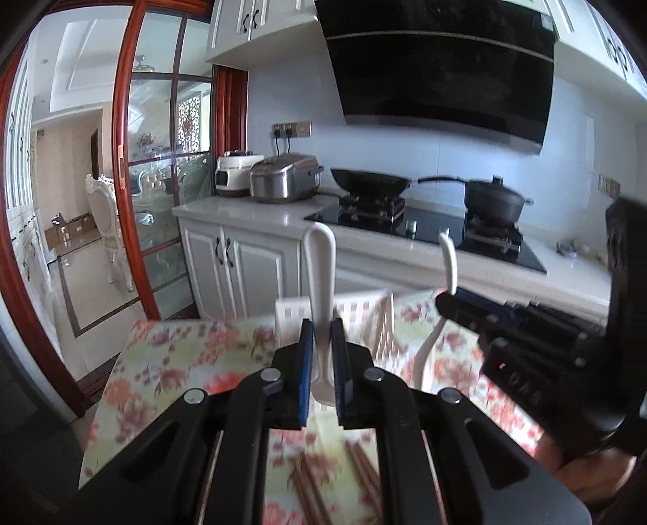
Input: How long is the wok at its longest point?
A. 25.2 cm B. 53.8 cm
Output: A.
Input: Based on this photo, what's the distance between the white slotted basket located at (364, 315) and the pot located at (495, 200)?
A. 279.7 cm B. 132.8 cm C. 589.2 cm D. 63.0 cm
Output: D.
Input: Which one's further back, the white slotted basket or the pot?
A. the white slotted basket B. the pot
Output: B.
